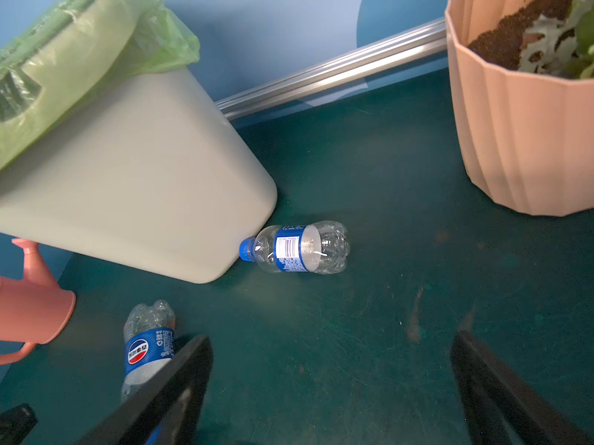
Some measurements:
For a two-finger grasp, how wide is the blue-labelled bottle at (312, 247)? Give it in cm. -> 5.4 centimetres
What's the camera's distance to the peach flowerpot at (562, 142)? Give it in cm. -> 16.8 centimetres
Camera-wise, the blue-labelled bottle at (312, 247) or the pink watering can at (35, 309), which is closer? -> the blue-labelled bottle
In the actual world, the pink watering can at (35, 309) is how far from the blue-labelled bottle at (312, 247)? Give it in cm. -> 54.9 centimetres
